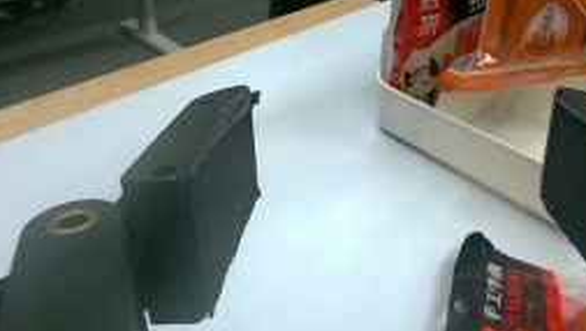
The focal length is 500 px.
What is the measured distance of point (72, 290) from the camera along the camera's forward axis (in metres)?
0.063

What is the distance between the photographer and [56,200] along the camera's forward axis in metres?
0.362

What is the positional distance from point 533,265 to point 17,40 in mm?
2041

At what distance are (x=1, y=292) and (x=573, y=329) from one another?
11.23 inches

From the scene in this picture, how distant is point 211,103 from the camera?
0.332 ft

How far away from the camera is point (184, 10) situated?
2.216m

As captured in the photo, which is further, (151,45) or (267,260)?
(151,45)

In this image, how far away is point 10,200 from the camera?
0.361m

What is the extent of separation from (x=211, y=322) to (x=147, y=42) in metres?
1.787

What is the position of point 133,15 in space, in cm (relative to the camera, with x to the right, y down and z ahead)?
(-64.4, -62.1, 215.9)

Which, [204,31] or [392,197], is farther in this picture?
[204,31]

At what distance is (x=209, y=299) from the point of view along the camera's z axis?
3.35 inches

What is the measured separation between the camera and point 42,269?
67mm

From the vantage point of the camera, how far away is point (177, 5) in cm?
225.5

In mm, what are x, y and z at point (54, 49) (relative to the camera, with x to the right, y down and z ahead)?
(-829, -412, 1903)

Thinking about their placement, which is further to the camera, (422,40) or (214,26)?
(214,26)

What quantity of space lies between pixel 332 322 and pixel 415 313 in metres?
0.050

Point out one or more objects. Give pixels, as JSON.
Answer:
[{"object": "tray", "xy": [510, 140]}]
